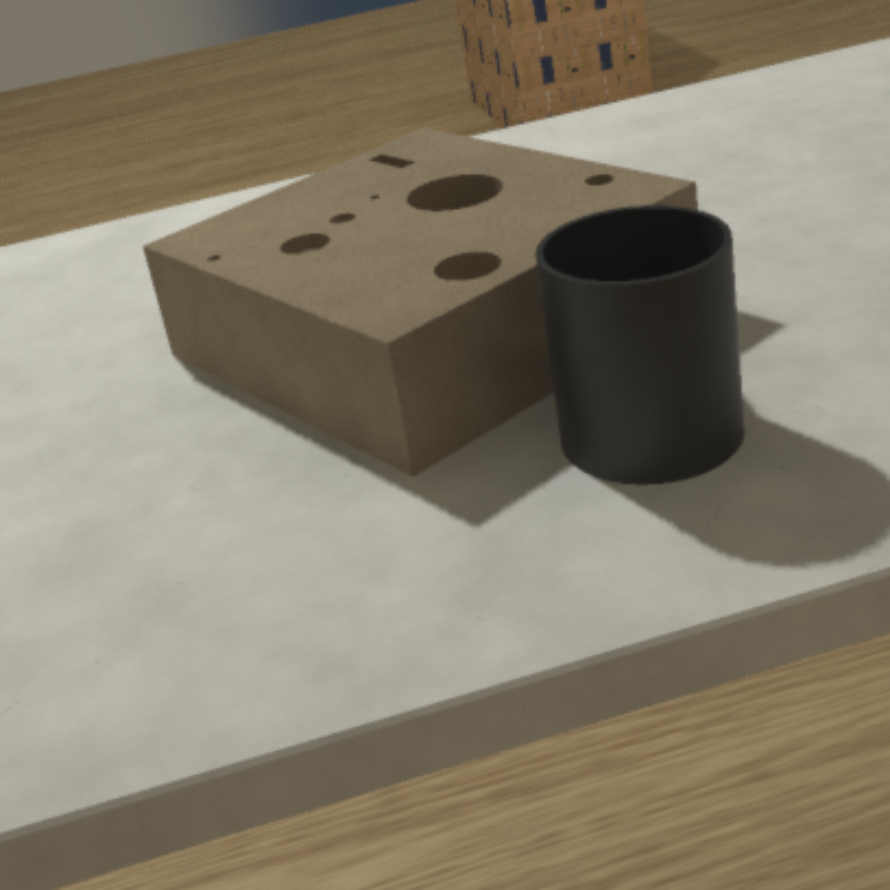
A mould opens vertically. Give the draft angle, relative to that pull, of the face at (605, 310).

0°

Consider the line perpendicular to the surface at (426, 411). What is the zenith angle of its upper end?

90°

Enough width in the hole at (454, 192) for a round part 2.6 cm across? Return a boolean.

true

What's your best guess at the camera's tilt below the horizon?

31°

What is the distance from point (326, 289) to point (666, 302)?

17.4 cm

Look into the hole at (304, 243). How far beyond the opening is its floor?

0.7 cm

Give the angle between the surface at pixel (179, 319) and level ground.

90°

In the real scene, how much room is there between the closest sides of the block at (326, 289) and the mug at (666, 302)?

0.8 cm

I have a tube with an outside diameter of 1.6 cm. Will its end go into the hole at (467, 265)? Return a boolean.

true

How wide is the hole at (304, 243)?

2.6 cm

